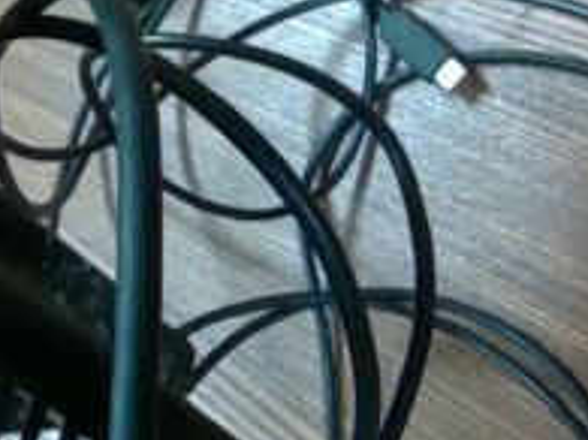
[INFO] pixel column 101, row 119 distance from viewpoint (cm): 36
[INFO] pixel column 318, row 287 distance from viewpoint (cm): 31
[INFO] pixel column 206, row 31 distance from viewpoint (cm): 34
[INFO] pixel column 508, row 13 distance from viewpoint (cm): 29
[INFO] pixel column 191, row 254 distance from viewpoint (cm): 33
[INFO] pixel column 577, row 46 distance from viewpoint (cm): 28
